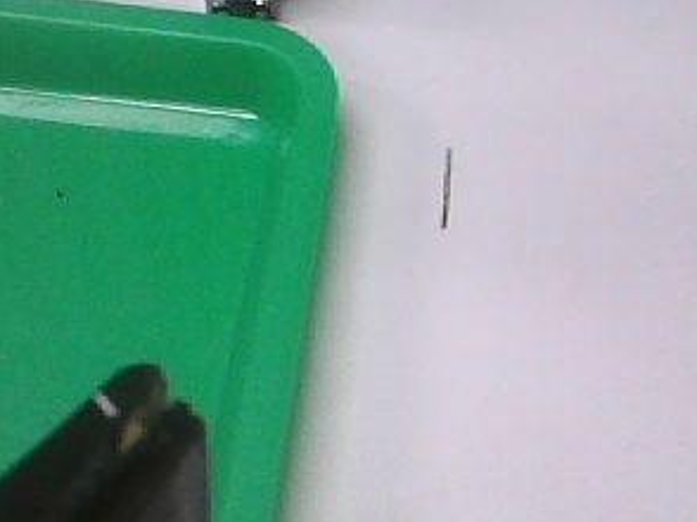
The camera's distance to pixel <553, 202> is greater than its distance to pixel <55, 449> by 34 cm.
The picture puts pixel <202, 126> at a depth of 45 cm.
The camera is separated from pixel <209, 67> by 44 cm.
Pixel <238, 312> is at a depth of 40 cm.
